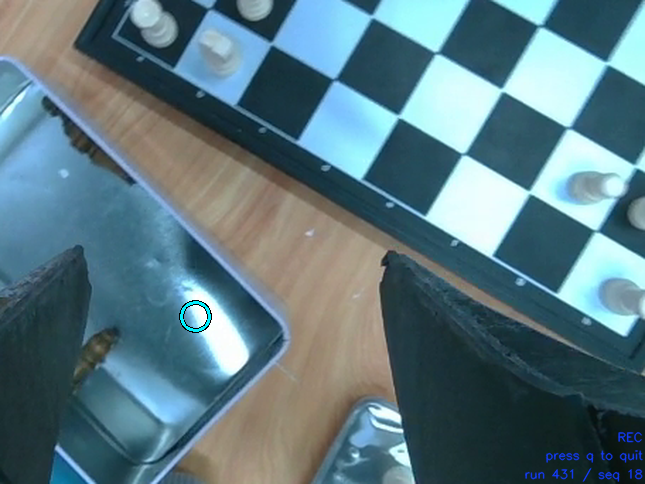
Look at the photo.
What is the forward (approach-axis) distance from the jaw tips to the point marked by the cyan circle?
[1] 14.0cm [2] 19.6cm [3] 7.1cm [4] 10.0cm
[3]
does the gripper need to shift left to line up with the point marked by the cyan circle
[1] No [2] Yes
[2]
